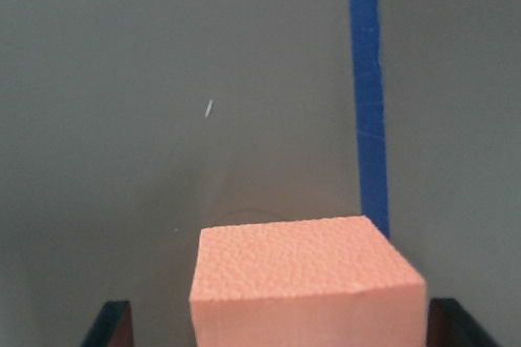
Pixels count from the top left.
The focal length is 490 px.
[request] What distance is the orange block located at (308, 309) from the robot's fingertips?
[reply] 4.1 cm.
